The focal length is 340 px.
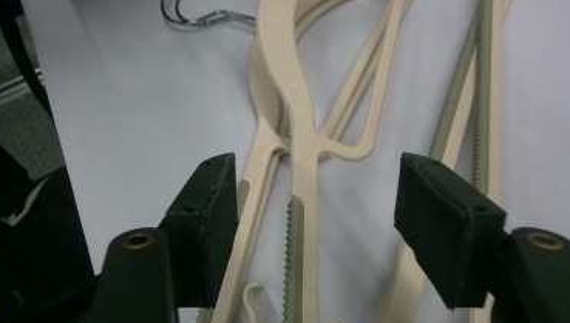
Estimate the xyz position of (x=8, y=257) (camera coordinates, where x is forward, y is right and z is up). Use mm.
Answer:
(244, -201, -70)

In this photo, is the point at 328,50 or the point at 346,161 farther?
the point at 328,50

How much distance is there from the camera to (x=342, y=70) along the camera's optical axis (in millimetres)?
193

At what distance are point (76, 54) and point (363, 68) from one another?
0.615ft

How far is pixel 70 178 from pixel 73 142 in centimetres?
2.3

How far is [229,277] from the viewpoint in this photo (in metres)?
0.14

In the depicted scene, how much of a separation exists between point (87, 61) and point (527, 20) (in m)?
0.28

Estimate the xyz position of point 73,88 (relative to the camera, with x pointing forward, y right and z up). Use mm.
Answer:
(207, -131, 45)

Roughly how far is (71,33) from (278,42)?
16.9 cm

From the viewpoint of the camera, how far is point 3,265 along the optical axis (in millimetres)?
234

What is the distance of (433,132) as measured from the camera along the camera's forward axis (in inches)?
6.63

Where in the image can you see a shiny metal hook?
(229, 16)

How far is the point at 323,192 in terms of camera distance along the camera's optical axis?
0.519ft

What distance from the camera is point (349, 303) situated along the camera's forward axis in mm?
134

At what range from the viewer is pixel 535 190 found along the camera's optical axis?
0.15 metres

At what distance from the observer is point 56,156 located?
1040mm

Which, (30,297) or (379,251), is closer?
(379,251)

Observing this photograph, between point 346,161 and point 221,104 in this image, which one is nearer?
point 346,161
